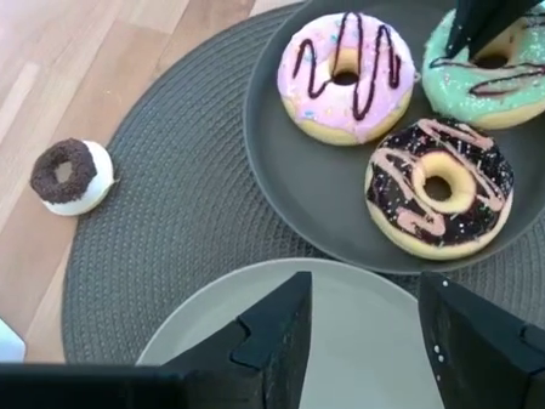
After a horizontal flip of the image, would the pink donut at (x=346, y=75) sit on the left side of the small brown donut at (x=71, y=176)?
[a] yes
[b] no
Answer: [a] yes
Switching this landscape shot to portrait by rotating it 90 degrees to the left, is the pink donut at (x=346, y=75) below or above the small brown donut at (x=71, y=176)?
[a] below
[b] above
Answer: [b] above
